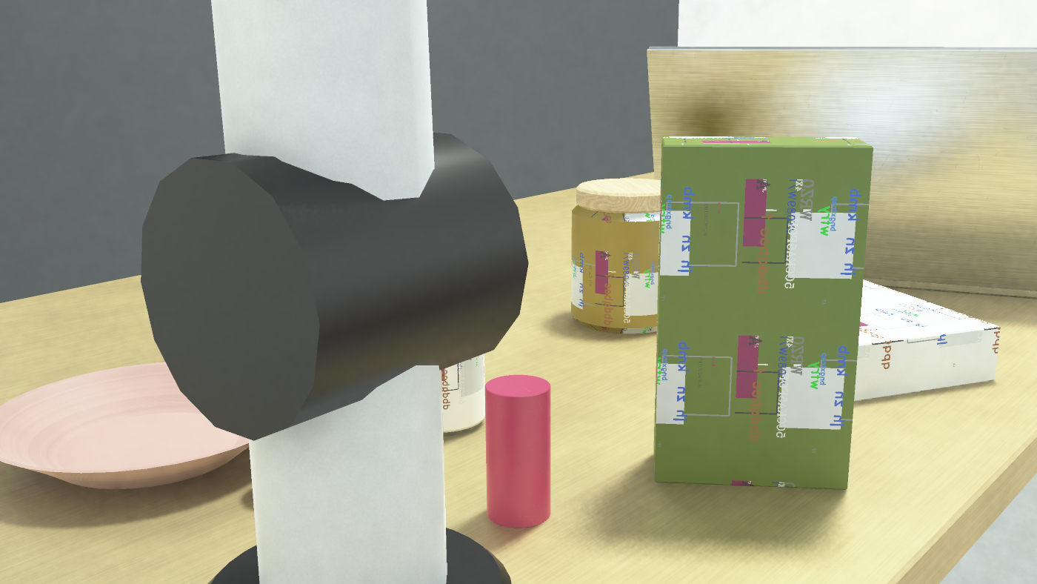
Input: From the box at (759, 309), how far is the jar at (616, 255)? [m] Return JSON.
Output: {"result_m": 0.273}
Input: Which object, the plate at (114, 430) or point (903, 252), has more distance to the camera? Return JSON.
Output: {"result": "point (903, 252)"}
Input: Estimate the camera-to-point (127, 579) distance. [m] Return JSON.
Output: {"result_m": 0.451}
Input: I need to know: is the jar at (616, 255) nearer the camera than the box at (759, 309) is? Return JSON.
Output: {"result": false}
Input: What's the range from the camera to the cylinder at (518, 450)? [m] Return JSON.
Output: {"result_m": 0.484}
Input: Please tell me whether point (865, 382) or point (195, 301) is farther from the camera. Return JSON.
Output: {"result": "point (865, 382)"}
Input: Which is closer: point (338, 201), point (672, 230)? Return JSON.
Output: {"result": "point (338, 201)"}
